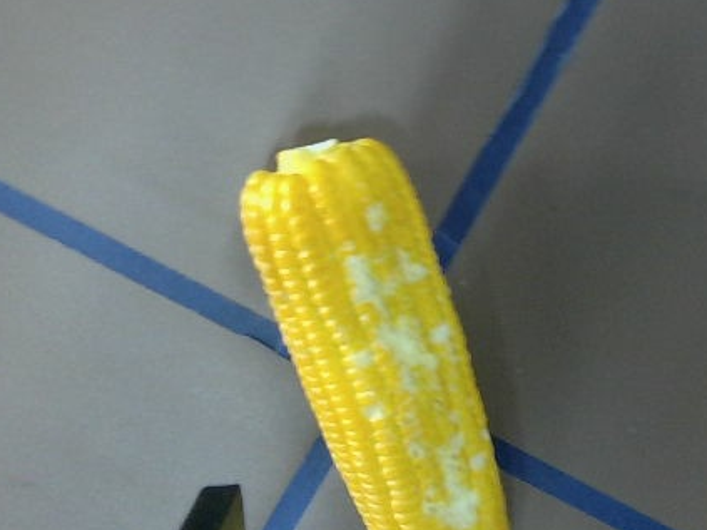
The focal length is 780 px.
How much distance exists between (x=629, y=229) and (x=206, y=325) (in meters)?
0.154

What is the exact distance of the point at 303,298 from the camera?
0.764 ft

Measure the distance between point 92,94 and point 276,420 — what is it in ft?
0.432

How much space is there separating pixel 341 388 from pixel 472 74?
0.363 feet

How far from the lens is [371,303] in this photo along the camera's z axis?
23.1 cm

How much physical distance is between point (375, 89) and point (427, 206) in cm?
4.4

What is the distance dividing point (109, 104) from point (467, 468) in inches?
6.58

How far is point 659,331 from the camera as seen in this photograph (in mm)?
280

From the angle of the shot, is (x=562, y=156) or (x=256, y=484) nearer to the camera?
(x=562, y=156)

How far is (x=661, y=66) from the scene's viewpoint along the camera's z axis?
25.2cm

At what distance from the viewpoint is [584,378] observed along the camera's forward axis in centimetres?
28.7

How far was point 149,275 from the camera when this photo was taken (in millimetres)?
281

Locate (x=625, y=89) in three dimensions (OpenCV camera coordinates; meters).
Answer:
(0.092, -0.059, 0.255)

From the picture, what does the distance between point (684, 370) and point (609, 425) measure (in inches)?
1.37

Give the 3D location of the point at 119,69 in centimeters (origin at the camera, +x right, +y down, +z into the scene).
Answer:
(-7.7, -6.5, 26.2)

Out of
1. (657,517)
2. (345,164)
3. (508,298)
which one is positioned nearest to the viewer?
(345,164)

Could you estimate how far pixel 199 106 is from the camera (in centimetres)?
26.4

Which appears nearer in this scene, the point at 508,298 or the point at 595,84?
the point at 595,84

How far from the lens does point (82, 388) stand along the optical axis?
0.977ft

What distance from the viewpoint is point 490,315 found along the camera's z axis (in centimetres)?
28.0

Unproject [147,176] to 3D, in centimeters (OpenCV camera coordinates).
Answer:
(-7.0, -3.0, 27.2)

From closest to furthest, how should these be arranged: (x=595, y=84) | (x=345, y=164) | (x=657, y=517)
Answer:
(x=345, y=164)
(x=595, y=84)
(x=657, y=517)

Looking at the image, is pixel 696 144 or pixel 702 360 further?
pixel 702 360
